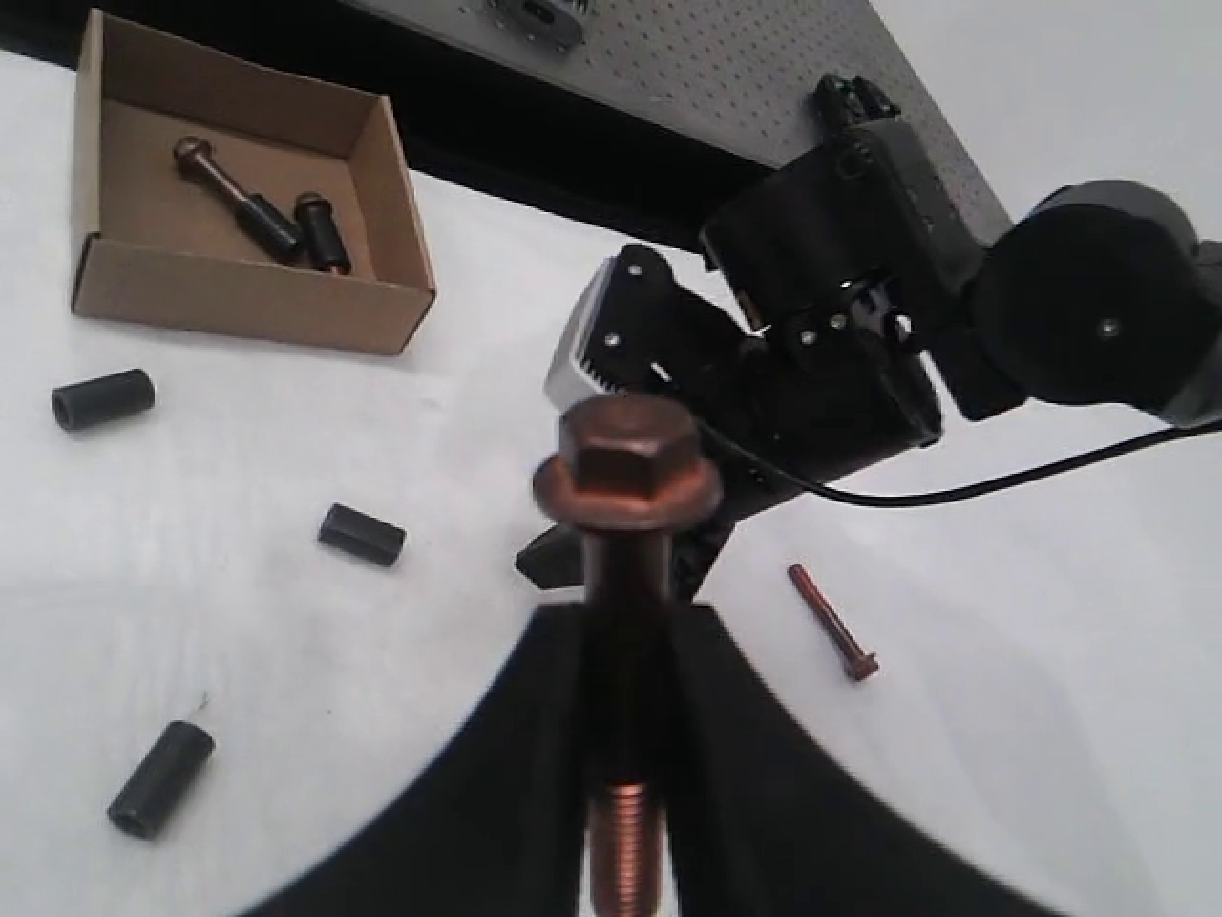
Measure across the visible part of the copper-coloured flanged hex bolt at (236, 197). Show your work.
Real span ≈ 7.9 cm
Endpoints: (178, 142), (297, 255)
Apparent span = √((297 - 178)² + (255 - 142)²) = 164 px
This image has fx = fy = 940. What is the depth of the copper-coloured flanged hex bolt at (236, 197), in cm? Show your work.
Depth = focal length · real span / apparent span = 940 · 7.9 / 164 = 45.3 cm
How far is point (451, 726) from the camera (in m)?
0.385
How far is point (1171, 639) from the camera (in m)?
0.744
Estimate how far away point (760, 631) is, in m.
0.511
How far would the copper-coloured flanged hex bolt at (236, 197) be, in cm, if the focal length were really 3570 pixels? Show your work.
Depth = focal length · real span / apparent span = 3570 · 7.9 / 164 = 172.0 cm
